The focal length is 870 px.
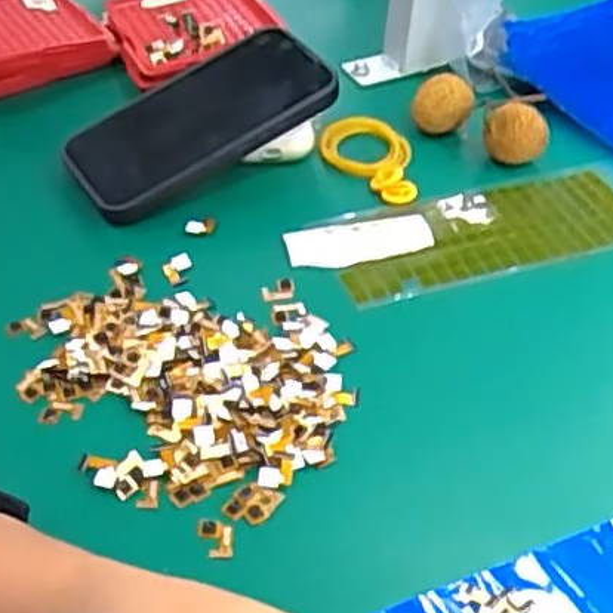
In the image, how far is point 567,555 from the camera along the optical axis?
1.182 ft

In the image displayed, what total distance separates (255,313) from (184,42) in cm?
23.4

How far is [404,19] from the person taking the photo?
1.994ft

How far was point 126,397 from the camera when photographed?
400 millimetres

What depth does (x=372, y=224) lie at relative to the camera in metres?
0.507

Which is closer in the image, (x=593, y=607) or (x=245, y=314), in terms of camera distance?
(x=593, y=607)

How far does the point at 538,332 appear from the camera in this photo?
1.516 ft

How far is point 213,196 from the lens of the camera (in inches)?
20.49

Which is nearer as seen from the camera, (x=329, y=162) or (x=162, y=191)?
(x=162, y=191)

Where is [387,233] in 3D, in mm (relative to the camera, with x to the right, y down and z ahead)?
(43, -39, 504)

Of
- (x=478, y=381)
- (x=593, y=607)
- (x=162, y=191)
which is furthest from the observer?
(x=162, y=191)

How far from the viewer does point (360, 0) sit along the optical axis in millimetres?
722

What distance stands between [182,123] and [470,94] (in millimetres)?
177

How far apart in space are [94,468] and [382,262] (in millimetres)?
205

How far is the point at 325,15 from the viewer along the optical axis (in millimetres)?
700

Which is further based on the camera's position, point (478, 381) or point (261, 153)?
point (261, 153)

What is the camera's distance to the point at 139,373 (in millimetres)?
404

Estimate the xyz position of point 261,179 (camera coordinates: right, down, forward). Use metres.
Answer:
(-0.029, -0.075, 0.543)

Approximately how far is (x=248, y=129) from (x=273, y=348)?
14.7 centimetres

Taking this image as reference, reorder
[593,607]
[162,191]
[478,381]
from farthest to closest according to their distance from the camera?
1. [162,191]
2. [478,381]
3. [593,607]

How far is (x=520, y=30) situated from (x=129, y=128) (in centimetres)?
27.6

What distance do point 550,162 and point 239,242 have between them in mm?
206

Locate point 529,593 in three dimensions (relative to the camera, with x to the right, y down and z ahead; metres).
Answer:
(0.087, 0.114, 0.344)
